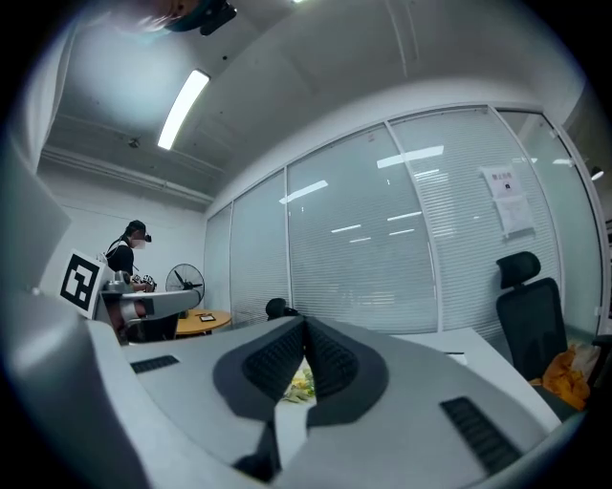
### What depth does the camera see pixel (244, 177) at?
Close to 198cm.

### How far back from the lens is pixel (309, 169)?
Roughly 132cm.

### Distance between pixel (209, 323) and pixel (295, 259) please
Somewhere around 106cm.

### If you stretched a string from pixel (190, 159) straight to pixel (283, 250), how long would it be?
roughly 279cm

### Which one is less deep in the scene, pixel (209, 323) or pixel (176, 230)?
I'd say pixel (209, 323).

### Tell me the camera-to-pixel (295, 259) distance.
124cm.

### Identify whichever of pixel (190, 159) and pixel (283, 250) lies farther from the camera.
My answer is pixel (190, 159).

